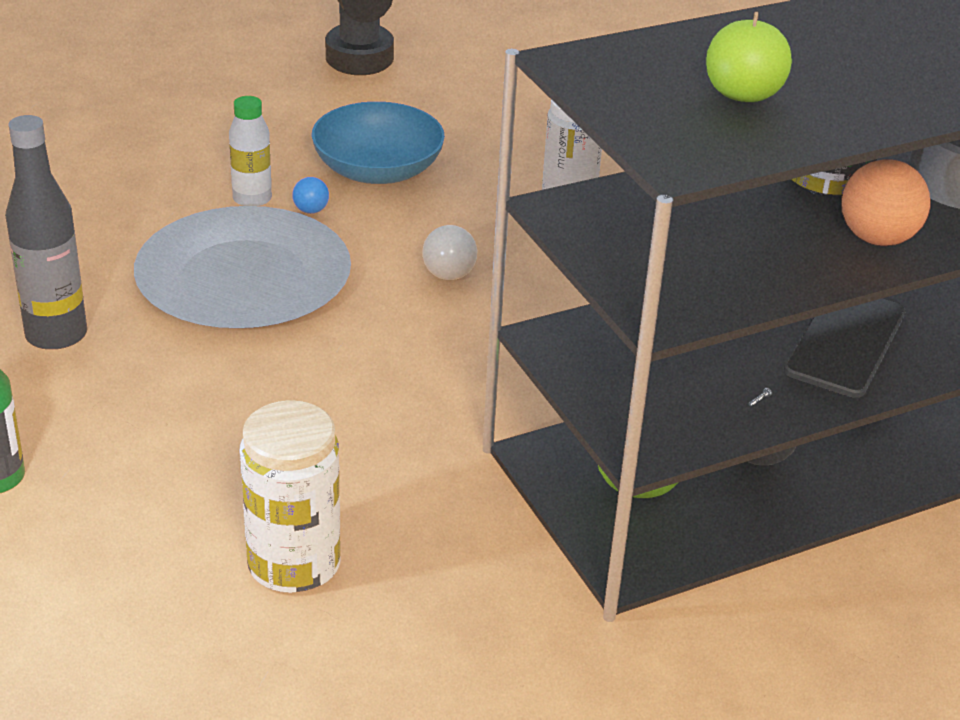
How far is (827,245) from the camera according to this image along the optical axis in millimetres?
1274

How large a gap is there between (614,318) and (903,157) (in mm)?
363

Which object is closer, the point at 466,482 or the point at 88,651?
the point at 88,651

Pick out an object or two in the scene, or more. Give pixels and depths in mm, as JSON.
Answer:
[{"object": "phone", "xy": [845, 347], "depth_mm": 1374}, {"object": "ball", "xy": [886, 202], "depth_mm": 1232}]

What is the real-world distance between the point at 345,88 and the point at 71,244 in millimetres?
578

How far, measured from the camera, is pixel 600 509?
1.405 m

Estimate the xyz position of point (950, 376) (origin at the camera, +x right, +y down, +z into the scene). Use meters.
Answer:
(0.395, 0.014, 1.362)

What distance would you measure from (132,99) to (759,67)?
1.022 m

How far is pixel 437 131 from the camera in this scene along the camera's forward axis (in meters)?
1.853

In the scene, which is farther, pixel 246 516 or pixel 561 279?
pixel 561 279

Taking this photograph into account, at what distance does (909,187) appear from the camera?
1.234 m

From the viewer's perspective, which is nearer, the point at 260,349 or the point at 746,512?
the point at 746,512

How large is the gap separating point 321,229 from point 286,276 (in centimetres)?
7.9

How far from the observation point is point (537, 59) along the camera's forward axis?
1221mm

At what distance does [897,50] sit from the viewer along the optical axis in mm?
1259

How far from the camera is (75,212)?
5.750ft

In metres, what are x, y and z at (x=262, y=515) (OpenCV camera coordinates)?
(-0.170, 0.122, 1.269)

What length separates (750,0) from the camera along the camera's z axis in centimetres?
224.8
